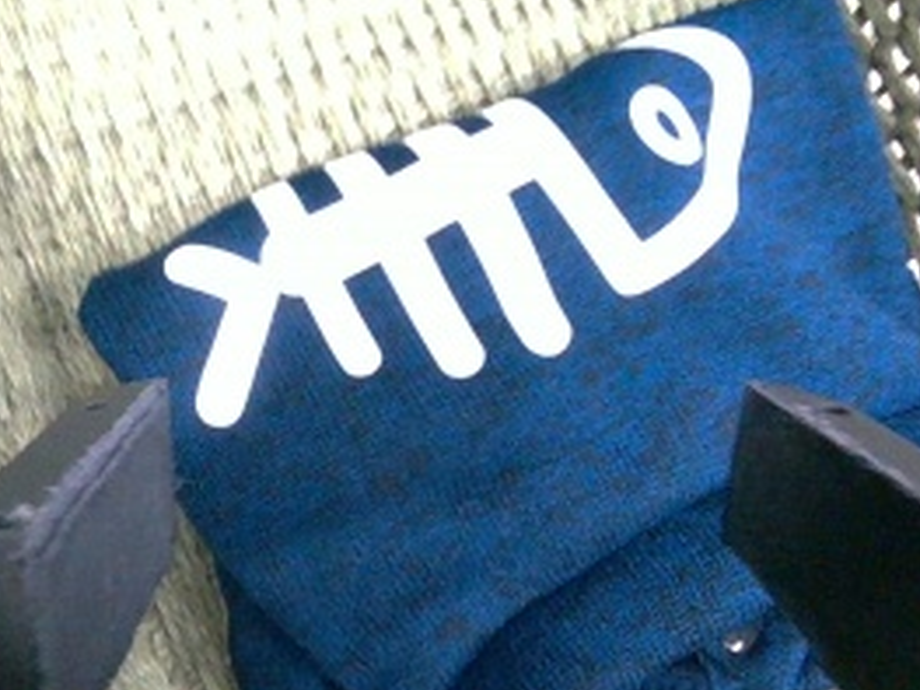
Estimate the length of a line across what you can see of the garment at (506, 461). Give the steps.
True span ≈ 18.8 cm
Edges: (225, 593), (907, 275)
Span in the image = √((907 − 225)² + (593 − 275)²) = 752 px
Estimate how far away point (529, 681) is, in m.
0.157
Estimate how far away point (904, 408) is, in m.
0.177
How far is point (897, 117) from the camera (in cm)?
22.0
